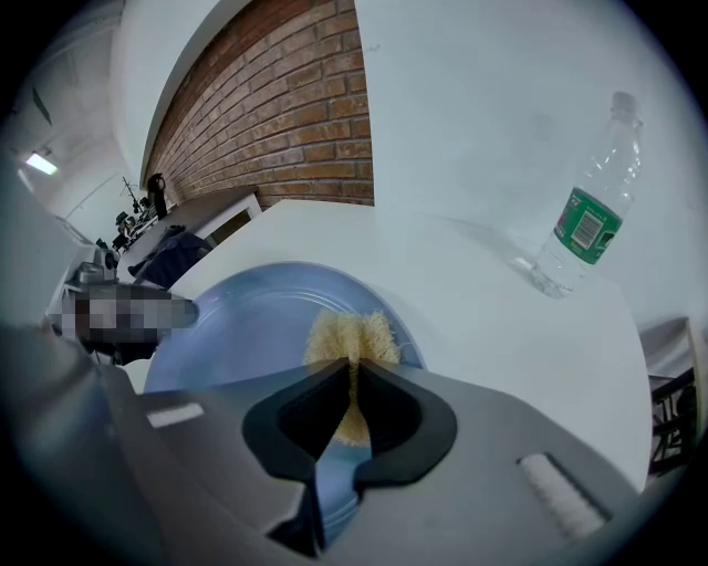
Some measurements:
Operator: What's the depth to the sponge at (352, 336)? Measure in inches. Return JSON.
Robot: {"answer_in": 4.7}
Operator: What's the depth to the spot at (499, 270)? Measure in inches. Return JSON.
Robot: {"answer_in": 6.7}
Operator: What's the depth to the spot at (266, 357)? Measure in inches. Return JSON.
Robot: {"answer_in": 5.3}
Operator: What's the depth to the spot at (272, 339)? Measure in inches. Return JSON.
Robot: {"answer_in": 5.7}
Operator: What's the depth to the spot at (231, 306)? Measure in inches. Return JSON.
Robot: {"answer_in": 6.2}
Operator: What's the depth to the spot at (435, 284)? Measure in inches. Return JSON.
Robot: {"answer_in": 6.7}
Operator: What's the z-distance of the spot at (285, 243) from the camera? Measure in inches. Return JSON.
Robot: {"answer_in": 10.0}
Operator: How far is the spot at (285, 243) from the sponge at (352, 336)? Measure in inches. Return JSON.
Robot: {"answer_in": 7.8}
